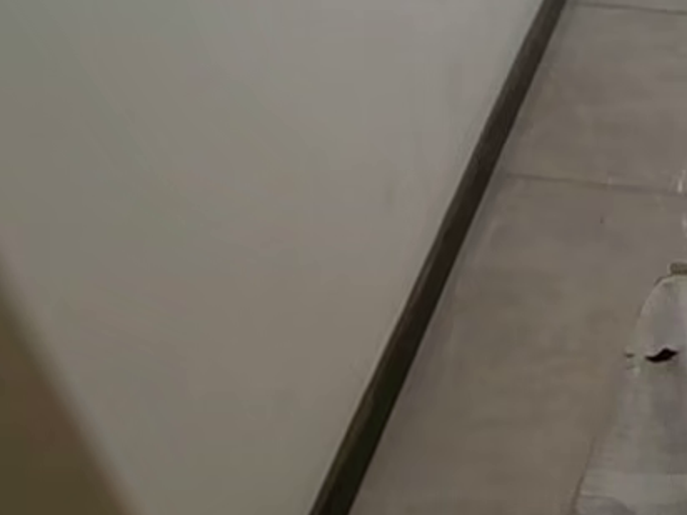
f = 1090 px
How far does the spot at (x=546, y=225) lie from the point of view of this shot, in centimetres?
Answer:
The camera is 116.8 centimetres from the spot at (x=546, y=225).
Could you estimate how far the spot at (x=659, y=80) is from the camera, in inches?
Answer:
53.3 inches from the camera.
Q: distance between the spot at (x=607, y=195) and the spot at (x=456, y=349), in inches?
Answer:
About 11.1 inches, straight-line.
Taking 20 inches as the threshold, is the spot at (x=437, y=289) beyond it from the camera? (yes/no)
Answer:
Yes
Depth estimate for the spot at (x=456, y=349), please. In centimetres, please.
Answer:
I'd estimate 104.9 centimetres.
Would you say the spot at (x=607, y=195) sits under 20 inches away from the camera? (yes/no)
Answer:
No
